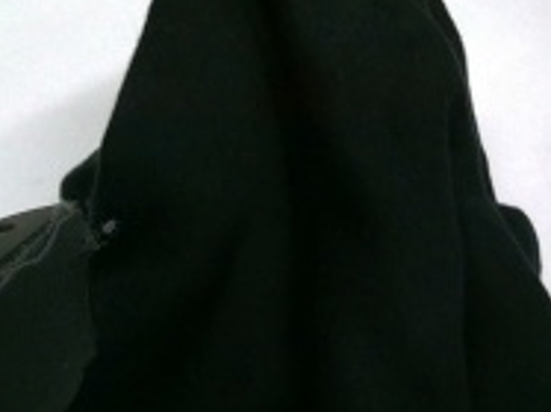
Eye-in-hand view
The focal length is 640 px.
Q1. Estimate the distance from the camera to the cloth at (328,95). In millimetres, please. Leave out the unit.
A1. 137

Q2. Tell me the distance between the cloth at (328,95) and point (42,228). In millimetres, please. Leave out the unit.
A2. 68

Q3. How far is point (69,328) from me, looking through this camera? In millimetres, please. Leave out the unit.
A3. 92

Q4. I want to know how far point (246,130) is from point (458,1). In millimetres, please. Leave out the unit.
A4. 231

